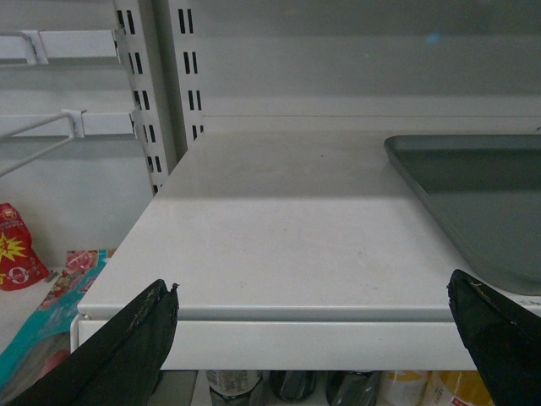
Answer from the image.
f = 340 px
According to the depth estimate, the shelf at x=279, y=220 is 288 mm from the camera.
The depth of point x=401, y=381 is 413 mm.
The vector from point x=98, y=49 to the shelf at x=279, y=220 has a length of 343 mm.
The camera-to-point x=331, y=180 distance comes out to 358 mm.
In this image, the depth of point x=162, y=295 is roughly 93 mm.
